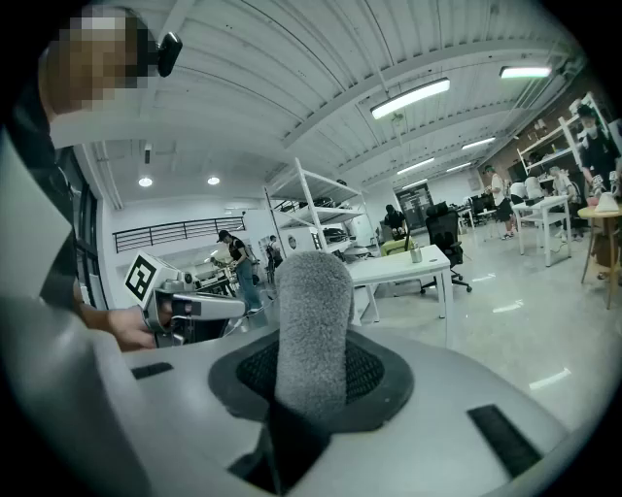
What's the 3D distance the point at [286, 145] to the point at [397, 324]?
Straight line: 2.93 m.
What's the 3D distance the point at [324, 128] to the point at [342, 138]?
Straight line: 0.56 m.
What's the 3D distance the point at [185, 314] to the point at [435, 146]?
Straight line: 5.84 m.
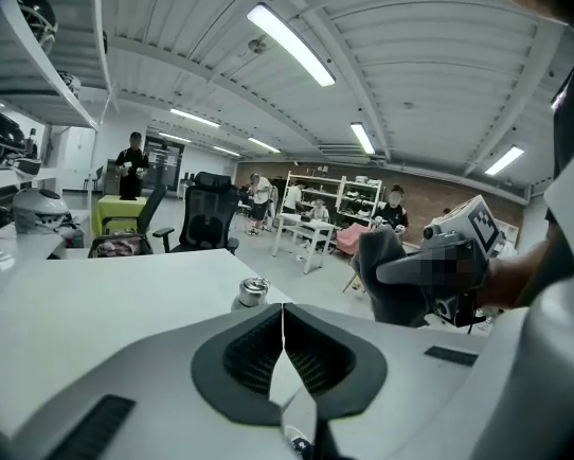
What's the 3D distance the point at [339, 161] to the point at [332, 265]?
Straight line: 3.30 m.
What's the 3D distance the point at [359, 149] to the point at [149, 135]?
Straight line: 6.99 m.
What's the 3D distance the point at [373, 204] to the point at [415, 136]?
Straight line: 1.78 m.
